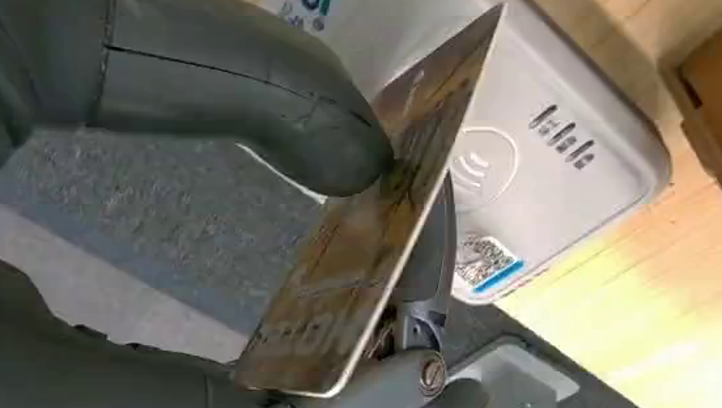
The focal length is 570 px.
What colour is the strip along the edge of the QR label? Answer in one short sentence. The strip is blue.
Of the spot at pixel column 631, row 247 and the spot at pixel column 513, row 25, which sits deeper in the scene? spot at pixel column 631, row 247
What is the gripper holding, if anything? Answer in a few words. A thin brown card
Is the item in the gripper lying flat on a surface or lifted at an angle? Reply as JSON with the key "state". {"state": "lifted at an angle"}
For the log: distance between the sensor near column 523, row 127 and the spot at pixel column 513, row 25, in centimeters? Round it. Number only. 3
